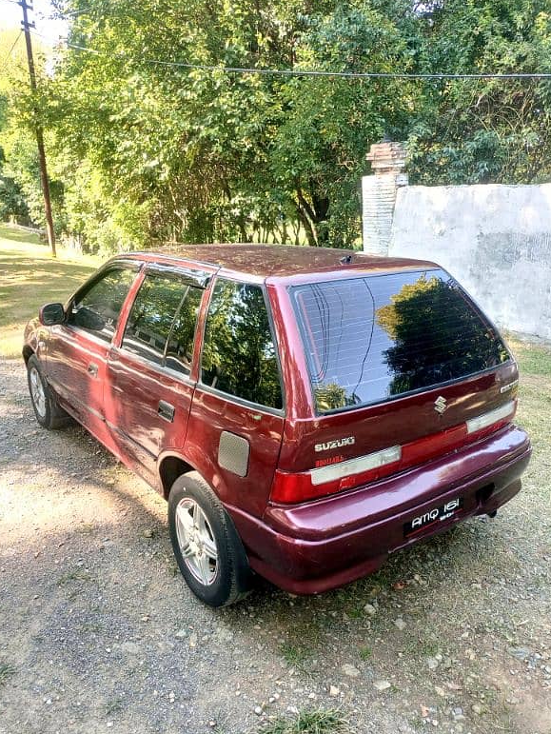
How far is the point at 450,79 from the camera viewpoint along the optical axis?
998 cm

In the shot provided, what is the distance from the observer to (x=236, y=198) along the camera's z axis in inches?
493

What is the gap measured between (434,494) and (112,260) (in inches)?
103

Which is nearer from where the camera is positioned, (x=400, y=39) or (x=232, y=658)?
(x=232, y=658)

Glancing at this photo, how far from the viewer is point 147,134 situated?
11873 mm

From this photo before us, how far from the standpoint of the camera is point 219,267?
285 cm

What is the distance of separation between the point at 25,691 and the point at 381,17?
10491mm

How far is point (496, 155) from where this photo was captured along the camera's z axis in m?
9.58

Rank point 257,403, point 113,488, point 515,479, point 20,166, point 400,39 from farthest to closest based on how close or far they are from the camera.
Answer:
1. point 20,166
2. point 400,39
3. point 113,488
4. point 515,479
5. point 257,403

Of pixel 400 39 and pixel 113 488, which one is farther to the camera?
pixel 400 39

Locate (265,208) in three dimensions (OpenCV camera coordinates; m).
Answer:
(-0.21, -3.45, 12.23)

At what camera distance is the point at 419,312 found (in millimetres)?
2767

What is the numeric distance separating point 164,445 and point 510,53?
9525 mm

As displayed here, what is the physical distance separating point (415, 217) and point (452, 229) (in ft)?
2.28

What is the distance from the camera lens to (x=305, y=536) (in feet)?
7.30

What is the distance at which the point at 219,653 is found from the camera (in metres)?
2.57

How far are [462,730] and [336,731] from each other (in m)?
0.49

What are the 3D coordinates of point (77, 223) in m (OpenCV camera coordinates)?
(-7.62, -5.53, 21.58)

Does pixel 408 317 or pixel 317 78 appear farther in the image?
pixel 317 78

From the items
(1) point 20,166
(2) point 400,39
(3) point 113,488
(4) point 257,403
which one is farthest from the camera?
(1) point 20,166

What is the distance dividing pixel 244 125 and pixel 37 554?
9042mm

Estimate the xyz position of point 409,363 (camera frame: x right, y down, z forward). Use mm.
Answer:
(623, -17, 2596)

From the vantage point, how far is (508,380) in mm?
2971
